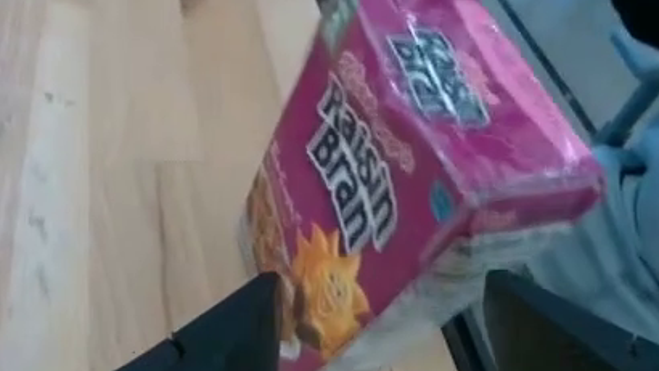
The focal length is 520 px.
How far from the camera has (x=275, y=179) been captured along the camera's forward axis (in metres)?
0.169

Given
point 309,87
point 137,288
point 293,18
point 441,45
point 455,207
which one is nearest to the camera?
point 455,207

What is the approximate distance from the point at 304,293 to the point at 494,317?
67 millimetres

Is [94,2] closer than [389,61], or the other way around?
[389,61]

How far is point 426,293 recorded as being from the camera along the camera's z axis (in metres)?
0.120

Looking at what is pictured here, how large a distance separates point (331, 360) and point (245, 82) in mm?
168

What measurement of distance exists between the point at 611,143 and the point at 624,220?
256mm

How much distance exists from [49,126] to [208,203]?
0.072 metres

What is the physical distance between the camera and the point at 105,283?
0.181m

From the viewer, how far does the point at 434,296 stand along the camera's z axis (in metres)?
0.124

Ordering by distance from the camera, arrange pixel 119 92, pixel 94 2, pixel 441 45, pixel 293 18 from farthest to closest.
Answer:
pixel 293 18 → pixel 94 2 → pixel 119 92 → pixel 441 45

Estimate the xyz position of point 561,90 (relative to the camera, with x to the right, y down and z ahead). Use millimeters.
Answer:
(972, -396, 2175)

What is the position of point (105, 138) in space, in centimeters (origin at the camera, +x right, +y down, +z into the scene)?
(-9.4, -2.0, 22.0)

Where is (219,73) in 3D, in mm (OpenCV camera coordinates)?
(-57, -58, 271)

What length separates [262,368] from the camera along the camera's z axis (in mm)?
86

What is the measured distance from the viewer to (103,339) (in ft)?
0.554

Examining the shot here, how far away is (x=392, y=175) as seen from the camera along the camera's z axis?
11.3cm

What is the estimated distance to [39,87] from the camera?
0.225 metres

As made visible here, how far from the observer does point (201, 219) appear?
8.33 inches

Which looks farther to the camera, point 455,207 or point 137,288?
point 137,288

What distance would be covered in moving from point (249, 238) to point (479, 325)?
0.360 feet

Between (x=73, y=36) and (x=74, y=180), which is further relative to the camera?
(x=73, y=36)

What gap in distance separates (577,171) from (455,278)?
3.5 cm
